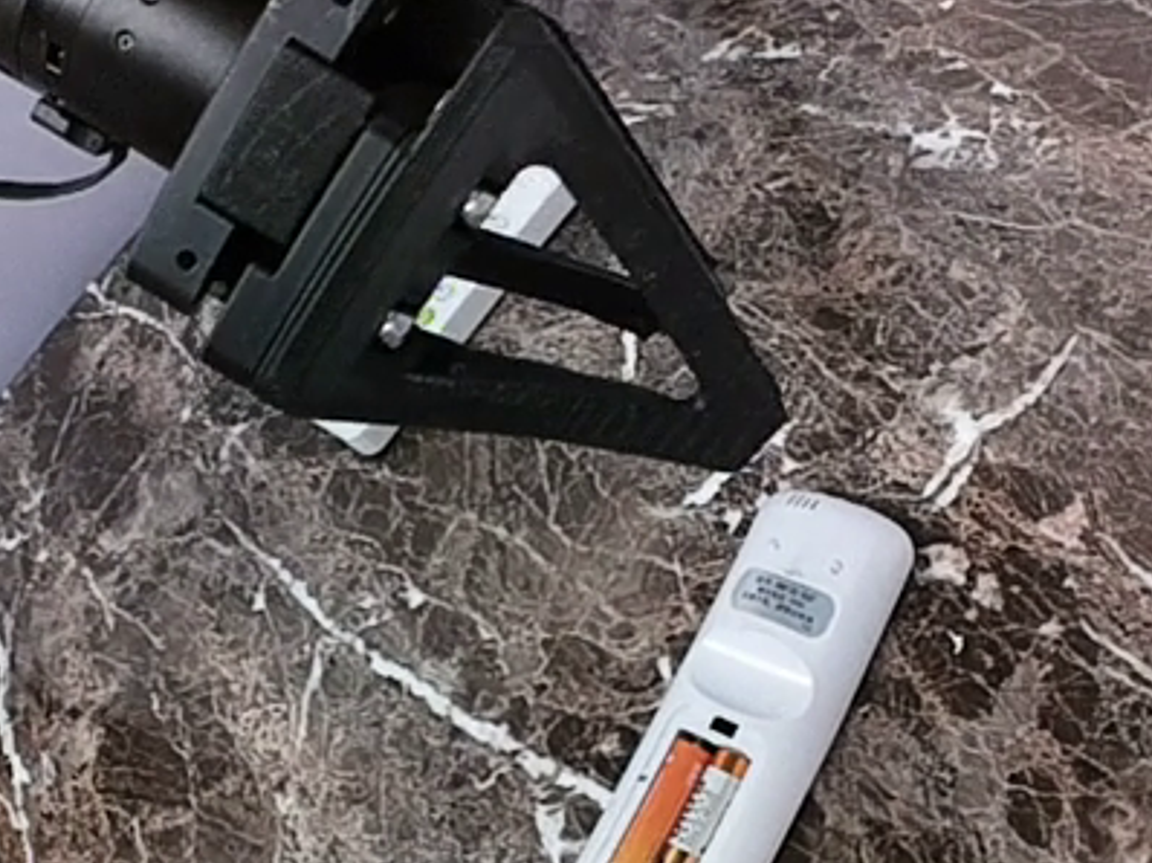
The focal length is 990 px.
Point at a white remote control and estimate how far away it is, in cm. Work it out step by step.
Position in the image: (701, 812)
Edge pixels: (658, 711), (807, 789)
Apparent size = sqrt((807 - 658)^2 + (789 - 711)^2) = 168 px
Physical size: about 4.3 cm
Depth = focal length * physical size / apparent size = 990 * 4.3 / 168 = 25.3 cm
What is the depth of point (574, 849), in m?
0.268
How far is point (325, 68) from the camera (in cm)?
12.0
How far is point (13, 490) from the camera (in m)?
0.491
